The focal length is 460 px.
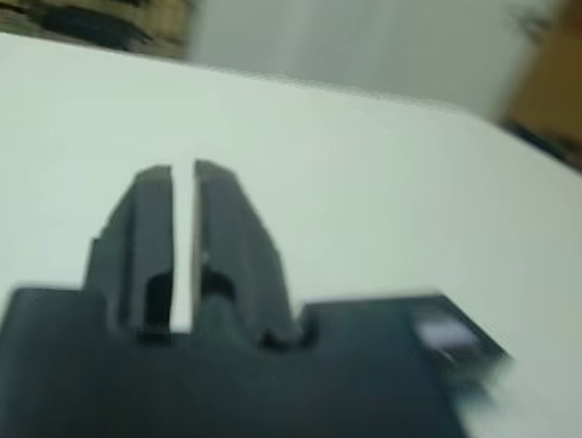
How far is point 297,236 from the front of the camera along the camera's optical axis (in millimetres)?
372

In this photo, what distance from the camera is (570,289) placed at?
1.545ft

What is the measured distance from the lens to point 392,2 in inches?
117.08

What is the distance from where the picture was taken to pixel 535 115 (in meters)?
2.061

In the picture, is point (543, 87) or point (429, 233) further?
point (543, 87)

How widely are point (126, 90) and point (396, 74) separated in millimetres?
2666

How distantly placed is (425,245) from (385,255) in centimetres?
6.0

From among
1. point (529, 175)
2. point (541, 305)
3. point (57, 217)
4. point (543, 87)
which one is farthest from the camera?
point (543, 87)

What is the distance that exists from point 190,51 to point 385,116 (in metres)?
2.190

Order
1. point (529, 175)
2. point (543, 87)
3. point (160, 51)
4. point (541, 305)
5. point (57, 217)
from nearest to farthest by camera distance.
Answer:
1. point (57, 217)
2. point (541, 305)
3. point (529, 175)
4. point (543, 87)
5. point (160, 51)

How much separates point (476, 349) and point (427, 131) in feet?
1.877

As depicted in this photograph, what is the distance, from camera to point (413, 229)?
1.511ft

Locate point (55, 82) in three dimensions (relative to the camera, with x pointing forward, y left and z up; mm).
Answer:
(466, 255, 152)

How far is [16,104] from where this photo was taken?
0.389m

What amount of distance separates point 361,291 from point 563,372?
0.445ft

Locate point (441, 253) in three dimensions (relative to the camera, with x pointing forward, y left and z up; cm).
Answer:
(44.0, -12.5, -2.9)

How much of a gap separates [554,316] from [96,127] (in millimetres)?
411

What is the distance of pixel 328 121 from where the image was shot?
678mm

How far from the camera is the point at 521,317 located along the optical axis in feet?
1.290

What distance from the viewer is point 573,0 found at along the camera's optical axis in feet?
6.554

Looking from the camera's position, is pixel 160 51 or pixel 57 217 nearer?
pixel 57 217

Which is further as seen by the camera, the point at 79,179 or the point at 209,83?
the point at 209,83

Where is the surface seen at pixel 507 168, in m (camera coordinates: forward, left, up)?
(0.765, -0.306, 0.074)
